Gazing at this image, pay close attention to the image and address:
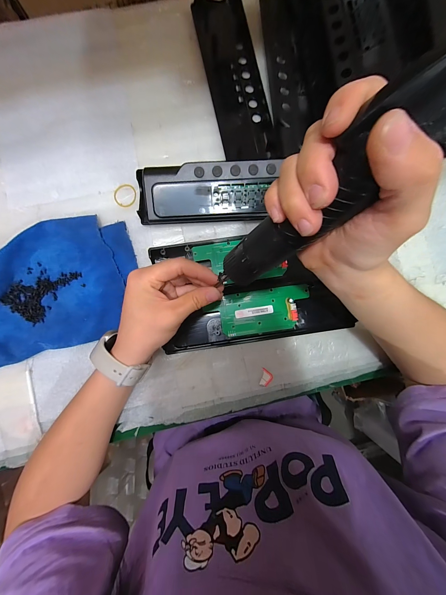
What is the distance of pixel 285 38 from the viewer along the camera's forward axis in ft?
1.048

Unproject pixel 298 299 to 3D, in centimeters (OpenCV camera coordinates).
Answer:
(9.8, 0.2, 31.4)

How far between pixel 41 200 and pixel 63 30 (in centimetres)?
24.9

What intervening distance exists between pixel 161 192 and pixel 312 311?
0.792 feet

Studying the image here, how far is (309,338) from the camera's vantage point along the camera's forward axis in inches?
12.60

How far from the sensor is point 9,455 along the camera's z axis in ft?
0.995

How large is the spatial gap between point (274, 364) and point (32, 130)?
17.62 inches

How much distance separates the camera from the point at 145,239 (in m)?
0.321

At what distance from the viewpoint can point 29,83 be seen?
33.3cm

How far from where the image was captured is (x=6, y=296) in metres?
0.307

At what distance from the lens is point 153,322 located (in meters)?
0.224

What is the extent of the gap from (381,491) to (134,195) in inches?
16.18

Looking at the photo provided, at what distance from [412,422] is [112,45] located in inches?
23.81

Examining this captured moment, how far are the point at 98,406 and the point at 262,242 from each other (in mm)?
226

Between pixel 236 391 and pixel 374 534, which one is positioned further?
pixel 236 391

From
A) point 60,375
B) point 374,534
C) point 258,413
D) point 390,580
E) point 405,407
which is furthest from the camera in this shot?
point 258,413

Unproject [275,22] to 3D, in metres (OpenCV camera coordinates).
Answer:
(0.071, -0.369, 0.324)

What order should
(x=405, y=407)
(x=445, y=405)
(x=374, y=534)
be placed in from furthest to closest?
(x=405, y=407) → (x=445, y=405) → (x=374, y=534)

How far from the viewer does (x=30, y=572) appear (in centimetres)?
20.7

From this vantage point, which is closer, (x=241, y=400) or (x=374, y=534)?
(x=374, y=534)

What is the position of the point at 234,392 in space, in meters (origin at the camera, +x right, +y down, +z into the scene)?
(0.016, 0.123, 0.315)

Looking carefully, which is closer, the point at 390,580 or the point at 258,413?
the point at 390,580

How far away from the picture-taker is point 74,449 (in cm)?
24.6
